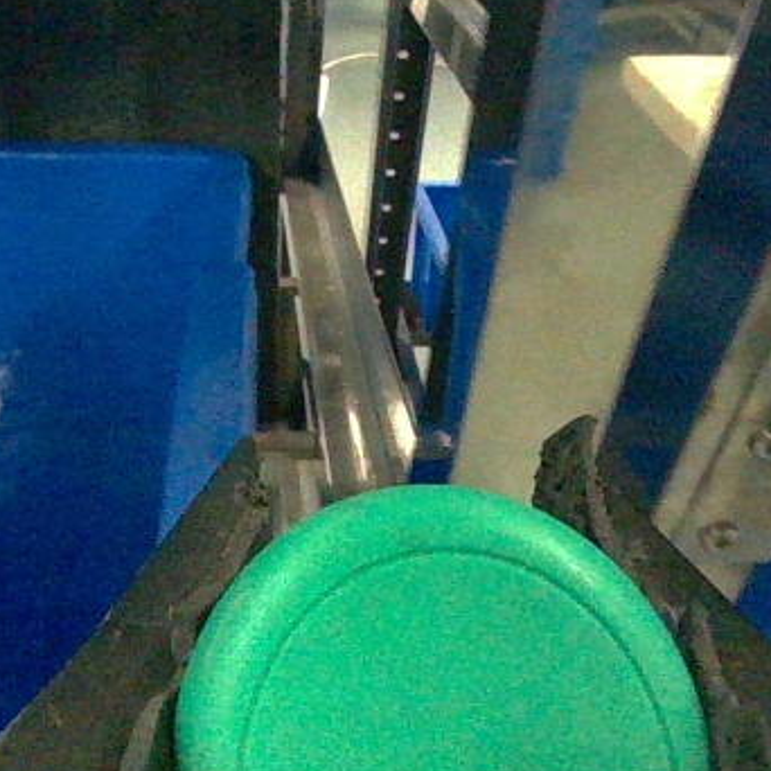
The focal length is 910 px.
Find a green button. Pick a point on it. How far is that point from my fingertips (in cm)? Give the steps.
Where the fingertips would meet: at (401, 462), depth ≈ 10.1 cm
Green button: at (429, 634), depth ≈ 6.9 cm
Forward = object depth − fingertip depth = 6.9 − 10.1 = -3.2 cm
Right of the fingertips ≈ -0.1 cm
Down from the fingertips ≈ 0.6 cm
Total distance = √(forward² + right² + down²) = √((-3.2)² + (-0.1)² + 0.6²) = 3.3 cm
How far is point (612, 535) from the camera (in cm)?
7.6
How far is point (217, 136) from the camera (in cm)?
45.1
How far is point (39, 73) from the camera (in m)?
0.430
